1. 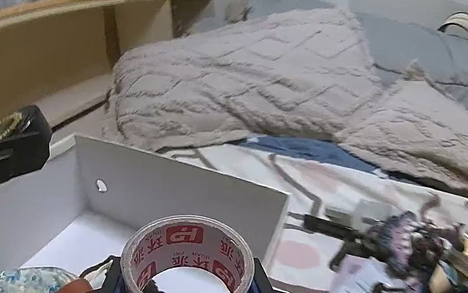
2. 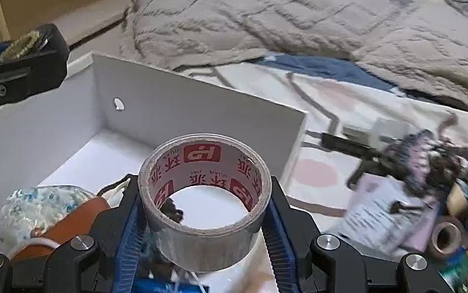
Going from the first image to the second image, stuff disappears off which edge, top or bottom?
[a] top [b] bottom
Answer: a
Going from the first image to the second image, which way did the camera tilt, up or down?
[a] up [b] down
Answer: b
